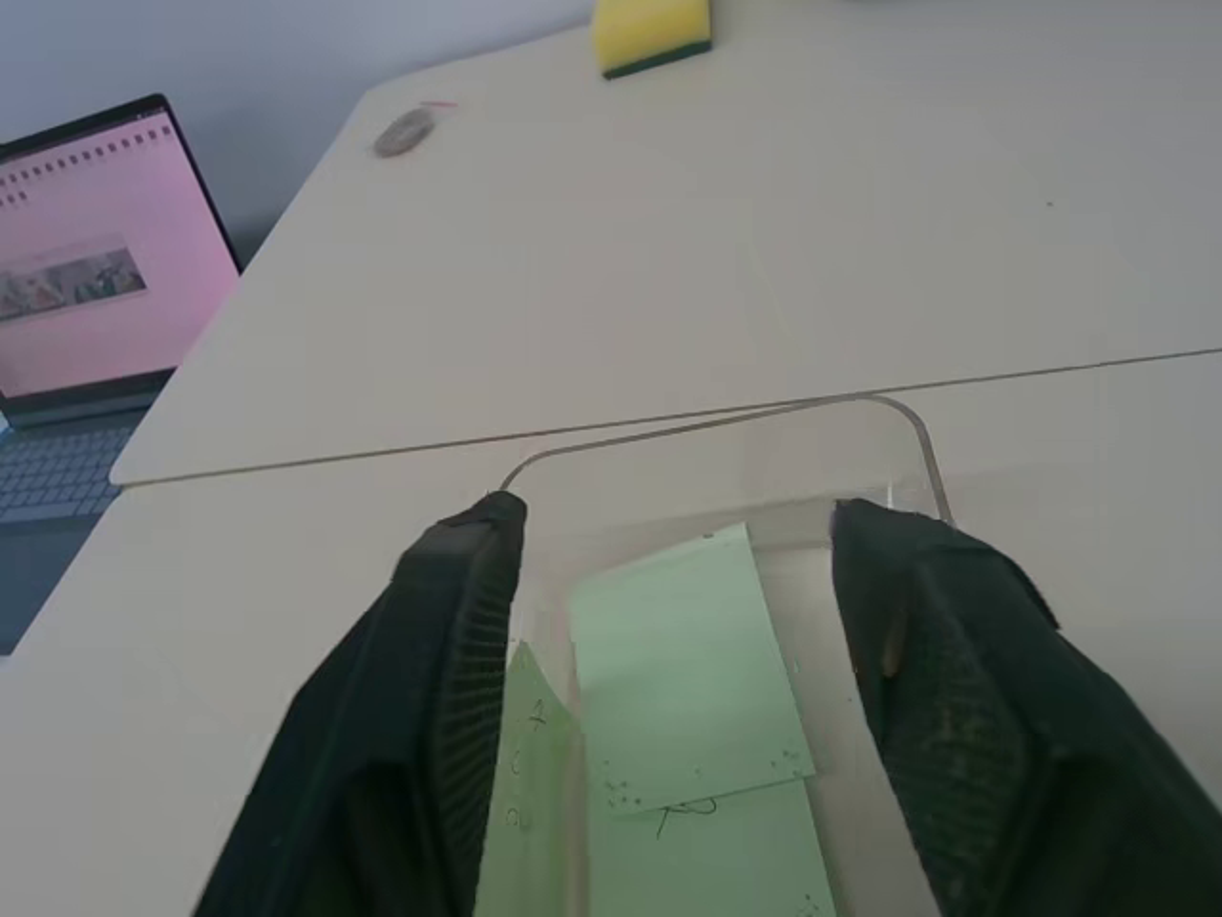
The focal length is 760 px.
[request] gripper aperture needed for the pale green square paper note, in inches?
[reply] 2.1 inches
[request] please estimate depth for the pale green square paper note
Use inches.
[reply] 7.6 inches
